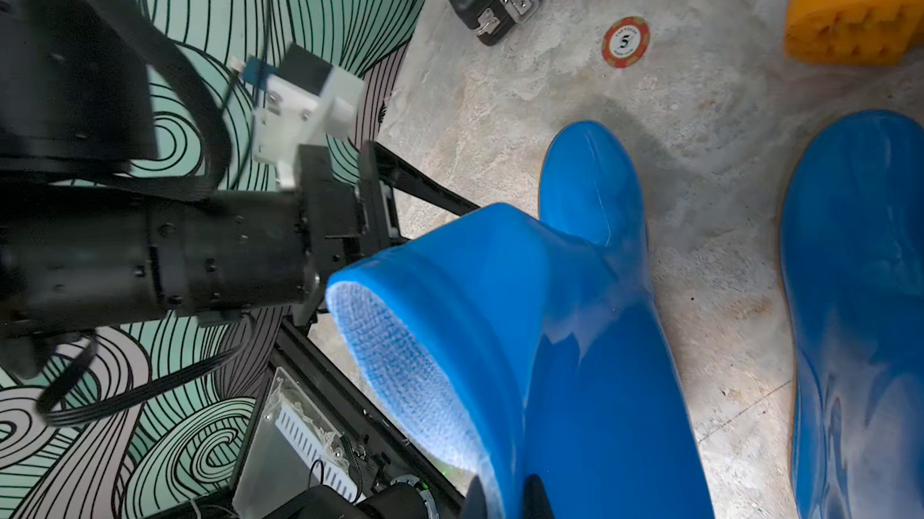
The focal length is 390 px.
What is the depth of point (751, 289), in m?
0.275
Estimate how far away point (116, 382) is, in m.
0.431
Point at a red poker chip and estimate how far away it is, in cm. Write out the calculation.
Location: (630, 35)
Edge pixels: (611, 26), (641, 56)
Size in the image = sqrt((641 - 611)^2 + (56 - 26)^2) = 42 px
True size ≈ 3.8 cm
Depth = focal length * true size / size in the image = 390 * 3.8 / 42 = 35.3 cm
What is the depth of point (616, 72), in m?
0.333
